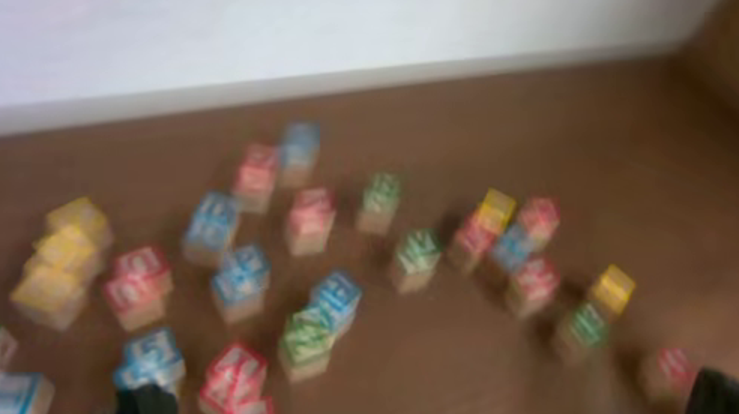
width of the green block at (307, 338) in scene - 0.033 m.
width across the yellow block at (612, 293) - 0.036 m.
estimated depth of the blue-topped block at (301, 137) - 0.493 m.
